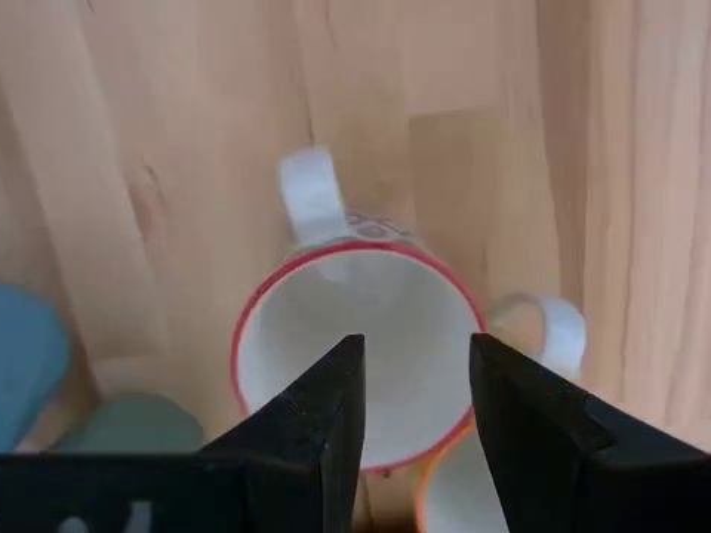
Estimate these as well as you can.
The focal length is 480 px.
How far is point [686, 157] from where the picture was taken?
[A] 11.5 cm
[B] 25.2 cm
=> [B]
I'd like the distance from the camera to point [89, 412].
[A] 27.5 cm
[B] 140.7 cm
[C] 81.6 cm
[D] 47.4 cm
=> [A]
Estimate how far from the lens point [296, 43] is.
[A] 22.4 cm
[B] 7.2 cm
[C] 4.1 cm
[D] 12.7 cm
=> [A]
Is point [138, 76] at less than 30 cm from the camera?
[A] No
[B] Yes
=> [B]
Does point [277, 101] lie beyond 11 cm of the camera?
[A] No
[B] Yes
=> [B]
